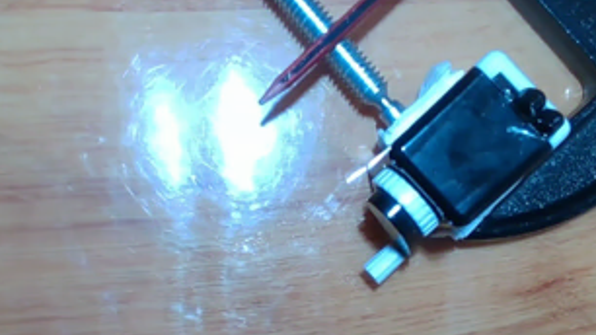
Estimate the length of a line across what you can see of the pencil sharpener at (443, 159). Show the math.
Actual span ≈ 8.1 cm
Edge pixels: (379, 224), (527, 77)
Apparent span = √((527 − 379)² + (224 − 77)²) = 209 px
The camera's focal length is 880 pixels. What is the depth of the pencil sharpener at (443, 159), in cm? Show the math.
Distance from the camera = focal length × actual span / apparent span = 880 × 8.1 / 209 = 34.1 cm
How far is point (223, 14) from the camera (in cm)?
42.4
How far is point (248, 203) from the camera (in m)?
0.427
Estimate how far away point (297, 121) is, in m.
0.425
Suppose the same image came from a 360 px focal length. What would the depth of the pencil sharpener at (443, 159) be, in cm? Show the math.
Distance from the camera = focal length × actual span / apparent span = 360 × 8.1 / 209 = 14.0 cm
